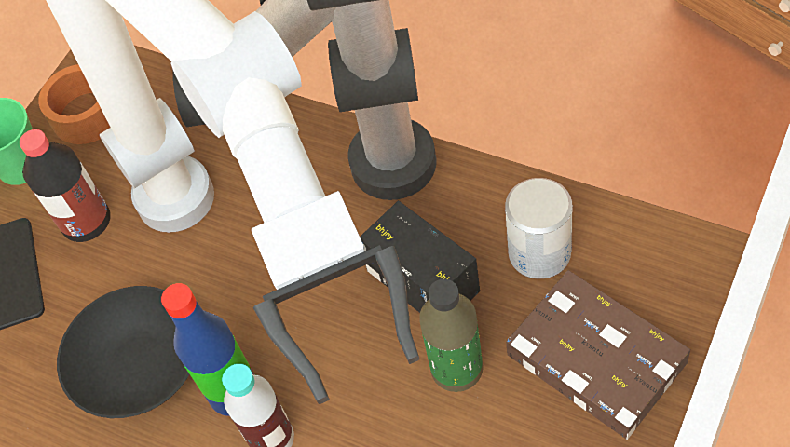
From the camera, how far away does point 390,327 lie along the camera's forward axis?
131.6 cm

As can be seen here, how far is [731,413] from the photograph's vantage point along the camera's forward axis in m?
2.061

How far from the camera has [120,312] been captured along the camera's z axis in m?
1.347

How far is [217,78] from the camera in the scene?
927 mm

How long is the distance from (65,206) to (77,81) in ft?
0.819

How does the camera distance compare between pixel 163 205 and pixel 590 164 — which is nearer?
pixel 163 205

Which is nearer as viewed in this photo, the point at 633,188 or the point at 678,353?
the point at 678,353

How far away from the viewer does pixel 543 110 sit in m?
2.474

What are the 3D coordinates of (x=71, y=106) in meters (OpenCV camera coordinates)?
(-0.446, -0.161, 1.555)

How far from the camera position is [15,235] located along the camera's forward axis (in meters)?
1.441

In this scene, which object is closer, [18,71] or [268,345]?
[268,345]

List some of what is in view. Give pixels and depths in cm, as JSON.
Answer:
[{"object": "bottle", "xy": [202, 344], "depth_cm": 114.8}, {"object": "bowl", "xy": [121, 355], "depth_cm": 133.5}]

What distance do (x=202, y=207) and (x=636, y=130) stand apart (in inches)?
50.00

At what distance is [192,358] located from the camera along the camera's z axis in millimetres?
1160

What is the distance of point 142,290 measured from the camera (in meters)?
1.337

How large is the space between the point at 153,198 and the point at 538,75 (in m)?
1.321

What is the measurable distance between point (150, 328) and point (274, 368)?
164mm

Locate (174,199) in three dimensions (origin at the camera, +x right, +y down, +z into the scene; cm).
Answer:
(-27.3, -2.9, 140.0)
